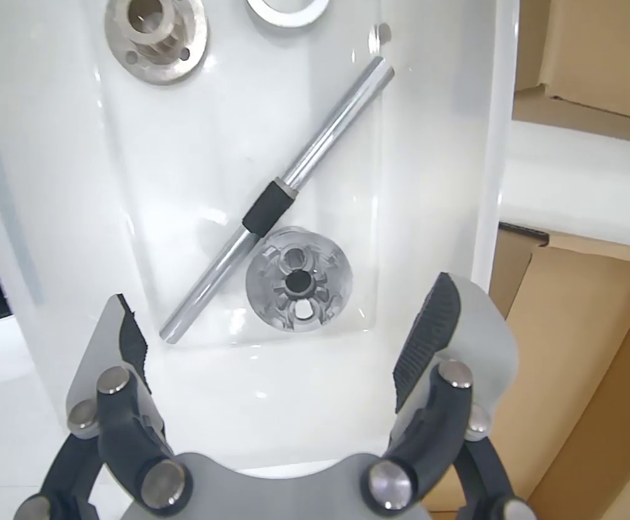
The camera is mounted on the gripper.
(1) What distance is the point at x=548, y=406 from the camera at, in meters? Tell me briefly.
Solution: Looking through the camera, the point at x=548, y=406 is about 0.287 meters away.
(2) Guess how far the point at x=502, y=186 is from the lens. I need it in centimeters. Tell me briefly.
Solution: The estimated depth of the point at x=502, y=186 from the camera is 21.8 centimeters.
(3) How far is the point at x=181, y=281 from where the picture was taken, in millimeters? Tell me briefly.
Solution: In this image, the depth of the point at x=181, y=281 is roughly 211 millimeters.
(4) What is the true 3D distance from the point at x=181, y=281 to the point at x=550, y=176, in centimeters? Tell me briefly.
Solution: The point at x=181, y=281 and the point at x=550, y=176 are 27.9 centimeters apart.
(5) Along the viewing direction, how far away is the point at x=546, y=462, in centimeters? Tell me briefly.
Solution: The estimated depth of the point at x=546, y=462 from the camera is 31.2 centimeters.
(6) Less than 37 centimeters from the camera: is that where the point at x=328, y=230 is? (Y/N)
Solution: Y
